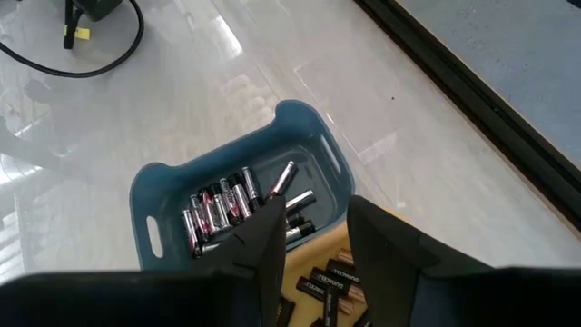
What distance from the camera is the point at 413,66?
0.941 ft

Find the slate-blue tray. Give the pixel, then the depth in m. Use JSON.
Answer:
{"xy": [172, 182], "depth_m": 0.250}

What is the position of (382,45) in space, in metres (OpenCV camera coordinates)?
(0.097, -0.121, 0.303)

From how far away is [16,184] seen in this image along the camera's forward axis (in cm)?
32.2

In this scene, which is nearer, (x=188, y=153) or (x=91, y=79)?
(x=188, y=153)

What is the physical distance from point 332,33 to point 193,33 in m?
0.17

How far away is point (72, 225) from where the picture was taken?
289 millimetres

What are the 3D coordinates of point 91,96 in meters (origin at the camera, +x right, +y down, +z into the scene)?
(-0.241, -0.080, 0.355)

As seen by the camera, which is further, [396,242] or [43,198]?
[43,198]

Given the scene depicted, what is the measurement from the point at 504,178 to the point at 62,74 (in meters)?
0.50

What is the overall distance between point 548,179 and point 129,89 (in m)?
0.42

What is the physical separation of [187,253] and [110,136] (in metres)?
0.17

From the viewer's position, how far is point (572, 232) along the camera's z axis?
20.9 centimetres

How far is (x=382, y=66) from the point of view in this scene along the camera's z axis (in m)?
0.29

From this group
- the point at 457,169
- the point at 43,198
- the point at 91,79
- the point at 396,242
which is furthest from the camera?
the point at 91,79

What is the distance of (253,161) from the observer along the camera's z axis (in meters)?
0.27

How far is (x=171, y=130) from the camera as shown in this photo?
312 millimetres

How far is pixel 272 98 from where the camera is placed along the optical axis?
11.93 inches
